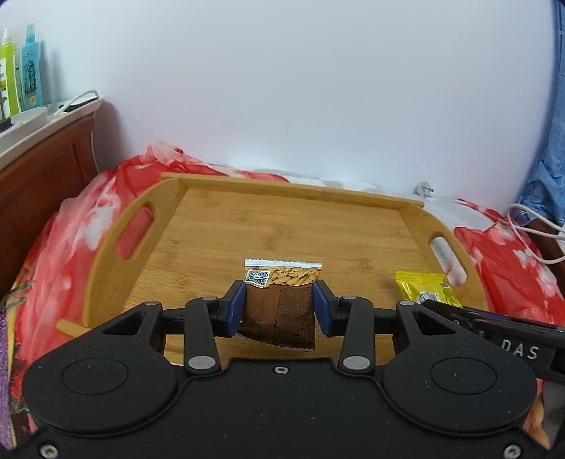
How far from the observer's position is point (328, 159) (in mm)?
474

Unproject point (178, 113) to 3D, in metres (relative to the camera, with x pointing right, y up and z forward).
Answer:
(-0.187, 0.199, 0.427)

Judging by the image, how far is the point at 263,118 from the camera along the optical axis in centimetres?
43.4

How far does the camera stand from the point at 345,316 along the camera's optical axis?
9.8cm

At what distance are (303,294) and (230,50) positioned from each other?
0.40 meters

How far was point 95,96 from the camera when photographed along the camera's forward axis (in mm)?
378

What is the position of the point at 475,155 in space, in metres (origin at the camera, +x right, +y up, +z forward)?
(0.417, 0.144, 0.439)

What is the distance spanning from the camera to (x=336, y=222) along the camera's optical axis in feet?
1.04

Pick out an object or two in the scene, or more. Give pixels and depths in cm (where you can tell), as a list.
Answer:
- wooden bedside cabinet (39, 166)
- white cable (542, 233)
- brown almond snack packet (281, 304): 13.7 cm
- yellow packet (424, 286): 19.3 cm
- bamboo tray (283, 226): 30.0 cm

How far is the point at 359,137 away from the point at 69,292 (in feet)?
1.60

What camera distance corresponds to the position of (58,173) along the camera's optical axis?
29.7 cm

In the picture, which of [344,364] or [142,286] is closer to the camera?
[344,364]

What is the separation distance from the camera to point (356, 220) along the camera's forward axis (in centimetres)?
32.7

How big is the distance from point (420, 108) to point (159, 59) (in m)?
0.48

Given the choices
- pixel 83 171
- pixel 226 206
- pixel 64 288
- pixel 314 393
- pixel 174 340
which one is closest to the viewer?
pixel 314 393

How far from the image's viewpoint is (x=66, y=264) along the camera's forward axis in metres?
0.22

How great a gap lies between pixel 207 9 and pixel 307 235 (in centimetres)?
39.4

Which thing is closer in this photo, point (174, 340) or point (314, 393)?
point (314, 393)
